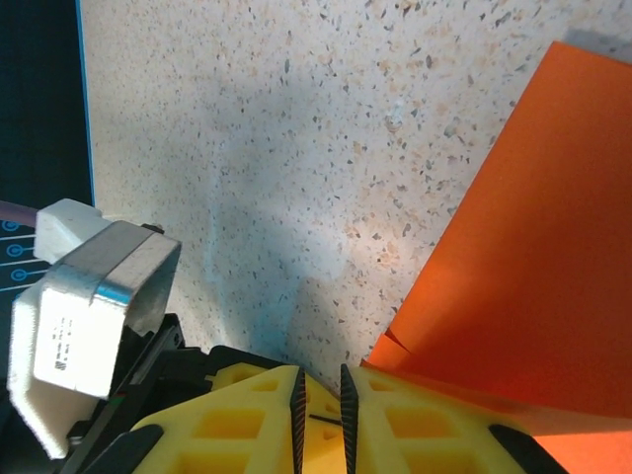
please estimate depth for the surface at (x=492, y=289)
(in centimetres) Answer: 10.9 cm.
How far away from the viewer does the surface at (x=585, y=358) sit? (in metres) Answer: 0.093 m.
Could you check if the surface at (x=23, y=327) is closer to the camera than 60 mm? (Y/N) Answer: N.
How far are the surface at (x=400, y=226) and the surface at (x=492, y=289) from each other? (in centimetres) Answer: 3.6 cm.
